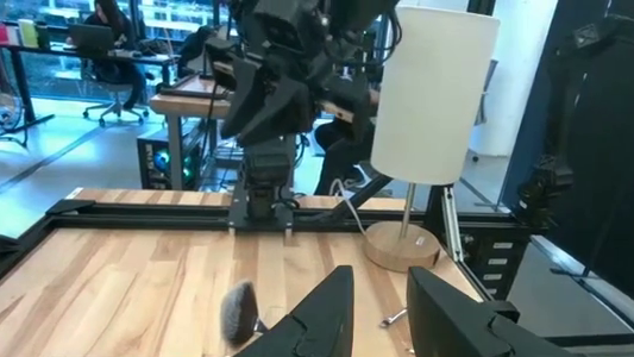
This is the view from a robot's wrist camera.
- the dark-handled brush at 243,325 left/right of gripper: Left
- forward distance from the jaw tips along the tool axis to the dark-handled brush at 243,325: 8 inches
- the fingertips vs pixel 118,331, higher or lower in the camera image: Higher
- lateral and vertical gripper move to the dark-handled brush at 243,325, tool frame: Left 4 inches; down 6 inches
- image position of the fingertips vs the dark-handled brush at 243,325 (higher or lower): Higher
